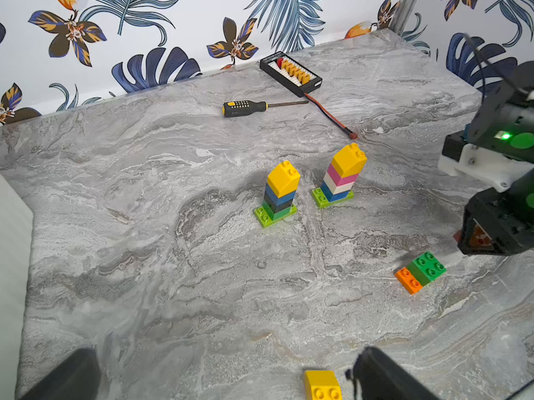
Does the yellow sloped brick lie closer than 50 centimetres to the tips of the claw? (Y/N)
Y.

